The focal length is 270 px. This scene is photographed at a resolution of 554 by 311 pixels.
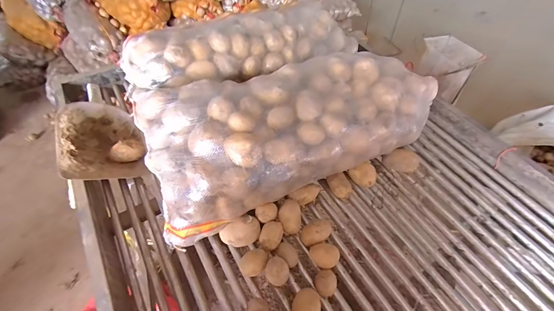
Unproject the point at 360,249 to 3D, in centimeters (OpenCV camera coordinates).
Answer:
(18.6, 21.1, 60.0)

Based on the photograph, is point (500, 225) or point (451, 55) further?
point (451, 55)

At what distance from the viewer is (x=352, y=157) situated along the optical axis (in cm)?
60.3

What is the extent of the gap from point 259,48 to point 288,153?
0.330m

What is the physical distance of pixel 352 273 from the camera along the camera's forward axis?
0.569 meters

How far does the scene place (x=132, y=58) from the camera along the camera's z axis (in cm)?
63.4

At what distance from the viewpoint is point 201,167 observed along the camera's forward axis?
0.483 m

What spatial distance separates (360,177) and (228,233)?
1.142 ft

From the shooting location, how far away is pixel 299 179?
22.01 inches

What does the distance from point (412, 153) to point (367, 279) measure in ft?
1.115

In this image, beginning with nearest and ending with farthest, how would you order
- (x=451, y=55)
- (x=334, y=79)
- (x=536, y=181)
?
(x=334, y=79)
(x=536, y=181)
(x=451, y=55)

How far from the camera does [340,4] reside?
230.7 cm

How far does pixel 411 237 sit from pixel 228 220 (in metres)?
0.423

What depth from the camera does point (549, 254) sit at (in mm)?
604

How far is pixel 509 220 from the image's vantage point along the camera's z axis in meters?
0.650

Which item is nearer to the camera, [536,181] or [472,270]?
[472,270]

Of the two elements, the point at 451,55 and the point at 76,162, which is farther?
the point at 451,55

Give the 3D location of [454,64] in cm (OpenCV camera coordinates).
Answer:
(92.0, -47.1, 139.6)

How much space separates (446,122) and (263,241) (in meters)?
0.650

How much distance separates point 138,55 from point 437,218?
81.1cm

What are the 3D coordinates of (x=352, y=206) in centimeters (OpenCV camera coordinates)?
(18.4, 12.7, 66.0)

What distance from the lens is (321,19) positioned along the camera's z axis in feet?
2.617

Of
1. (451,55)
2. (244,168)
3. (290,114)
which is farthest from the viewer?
(451,55)
